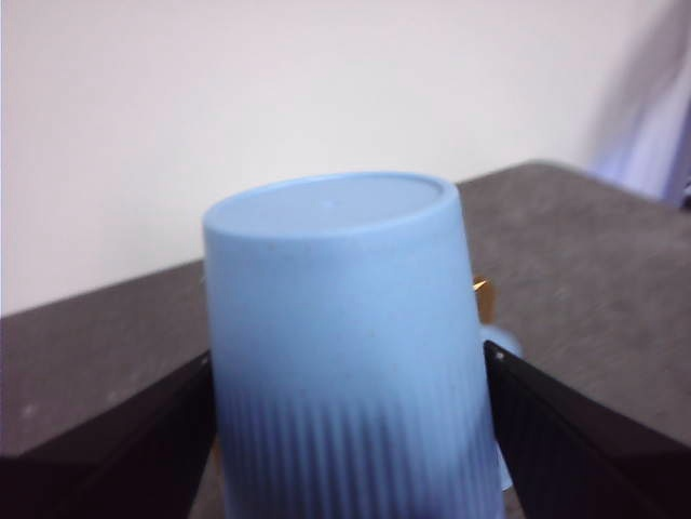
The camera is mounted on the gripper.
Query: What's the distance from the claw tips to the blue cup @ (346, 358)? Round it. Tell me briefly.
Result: From the end effector fingertips to the blue cup @ (346, 358) it is 2 in.
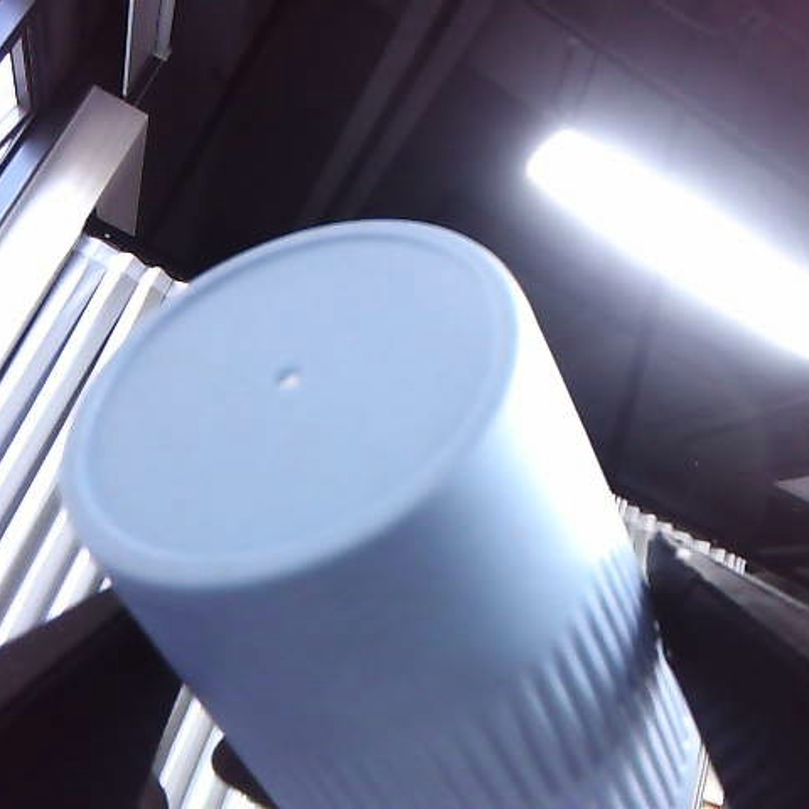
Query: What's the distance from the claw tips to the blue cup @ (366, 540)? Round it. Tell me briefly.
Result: From the end effector fingertips to the blue cup @ (366, 540) it is 2 in.
